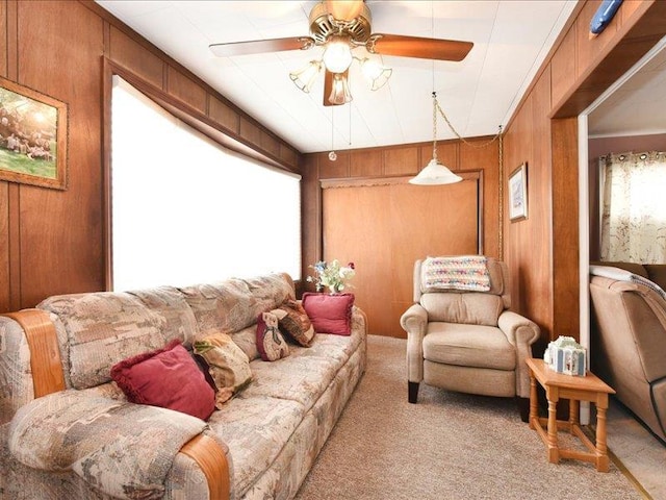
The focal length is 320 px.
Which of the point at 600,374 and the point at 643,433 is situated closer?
the point at 643,433

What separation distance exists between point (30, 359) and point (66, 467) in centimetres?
42

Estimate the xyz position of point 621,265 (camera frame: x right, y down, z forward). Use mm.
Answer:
(2642, 138, 2885)

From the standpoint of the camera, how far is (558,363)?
188cm

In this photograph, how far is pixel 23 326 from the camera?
1161 millimetres

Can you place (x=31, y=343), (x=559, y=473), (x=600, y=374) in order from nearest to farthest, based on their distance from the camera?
(x=31, y=343) → (x=559, y=473) → (x=600, y=374)

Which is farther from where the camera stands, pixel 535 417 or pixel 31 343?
pixel 535 417

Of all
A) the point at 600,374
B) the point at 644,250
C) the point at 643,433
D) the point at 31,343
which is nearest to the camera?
the point at 31,343

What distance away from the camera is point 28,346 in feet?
3.74

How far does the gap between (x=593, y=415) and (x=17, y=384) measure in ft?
10.6

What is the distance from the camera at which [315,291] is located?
4555mm

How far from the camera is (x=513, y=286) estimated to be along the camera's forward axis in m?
3.18

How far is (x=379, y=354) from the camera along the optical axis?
139 inches

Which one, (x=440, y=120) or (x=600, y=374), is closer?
(x=600, y=374)

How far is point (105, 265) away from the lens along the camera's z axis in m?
1.80

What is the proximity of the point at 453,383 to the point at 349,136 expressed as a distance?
2904 mm

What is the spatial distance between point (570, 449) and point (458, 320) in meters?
1.16

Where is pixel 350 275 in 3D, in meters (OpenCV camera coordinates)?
(0.18, 0.27, 3.30)

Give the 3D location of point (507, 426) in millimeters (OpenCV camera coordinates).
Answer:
(1167, 1181, 2111)

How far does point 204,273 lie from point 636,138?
4.63 metres

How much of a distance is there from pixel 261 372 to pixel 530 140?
274 centimetres

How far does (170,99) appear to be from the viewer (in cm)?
223

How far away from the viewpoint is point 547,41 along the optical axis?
1997mm
